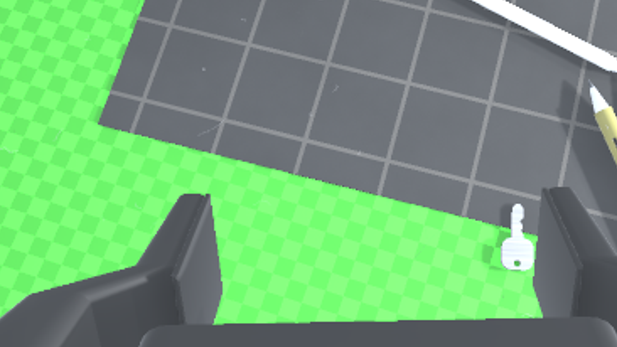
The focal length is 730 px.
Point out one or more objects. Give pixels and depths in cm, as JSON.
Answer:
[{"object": "pen", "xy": [536, 26], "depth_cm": 45.5}, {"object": "key", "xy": [516, 245], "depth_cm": 42.7}]

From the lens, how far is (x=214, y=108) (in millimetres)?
470

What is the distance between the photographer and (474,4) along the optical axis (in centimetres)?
47.3

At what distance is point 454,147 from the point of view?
0.449 metres

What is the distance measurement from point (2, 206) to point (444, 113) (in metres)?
0.276

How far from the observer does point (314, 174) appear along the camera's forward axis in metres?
0.453

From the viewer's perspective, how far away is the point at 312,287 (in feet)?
1.434

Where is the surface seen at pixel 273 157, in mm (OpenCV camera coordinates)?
(-21, -10, 458)

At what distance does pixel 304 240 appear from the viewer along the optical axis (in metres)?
0.445

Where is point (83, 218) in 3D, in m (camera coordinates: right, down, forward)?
(-0.135, 0.027, 0.461)

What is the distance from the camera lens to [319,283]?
43.7 cm

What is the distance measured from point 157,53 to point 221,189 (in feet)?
0.332

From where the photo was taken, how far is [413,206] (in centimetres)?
44.3
